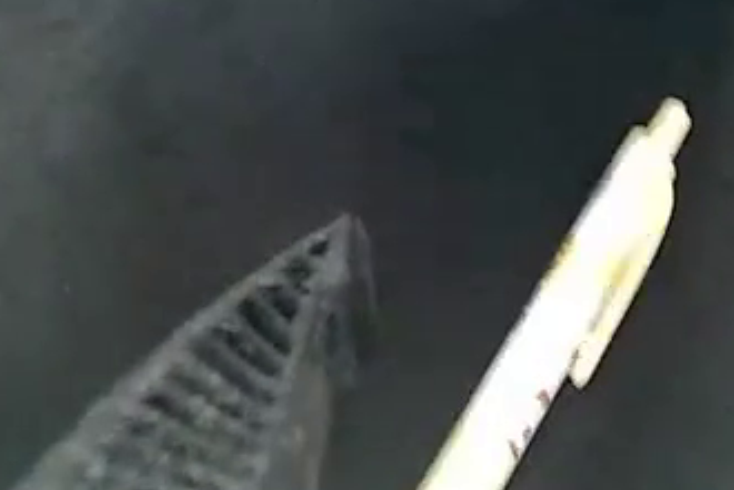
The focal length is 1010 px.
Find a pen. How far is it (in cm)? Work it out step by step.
Location: (586, 268)
Opposite edges: (486, 370), (549, 408)
Span in pixels = √((549 − 486)² + (408 − 370)²) = 74 px
Real span ≈ 1.4 cm
Distance from the camera = focal length × real span / span in pixels = 1010 × 1.4 / 74 = 19.1 cm
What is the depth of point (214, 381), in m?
0.103
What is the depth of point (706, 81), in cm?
23.0
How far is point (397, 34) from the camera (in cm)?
22.9
